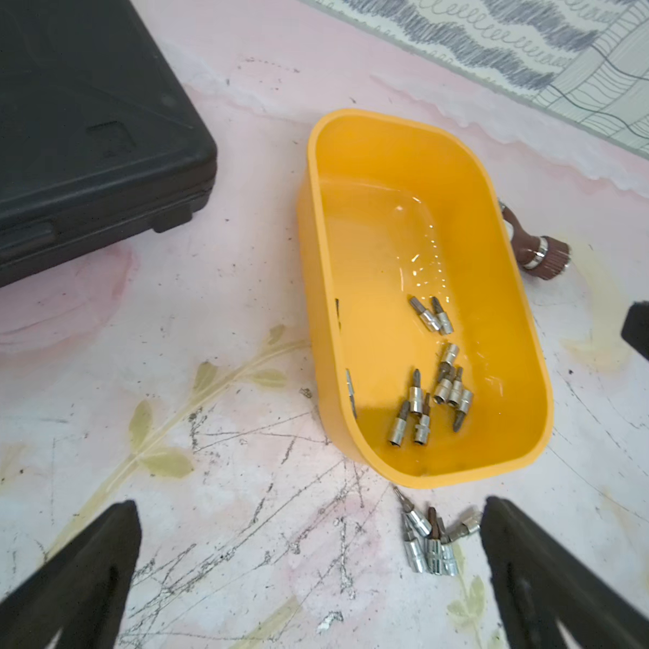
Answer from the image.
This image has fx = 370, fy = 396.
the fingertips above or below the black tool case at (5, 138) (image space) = below
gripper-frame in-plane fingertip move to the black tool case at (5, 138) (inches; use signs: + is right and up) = (-5.8, 3.2)
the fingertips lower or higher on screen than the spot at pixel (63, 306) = lower
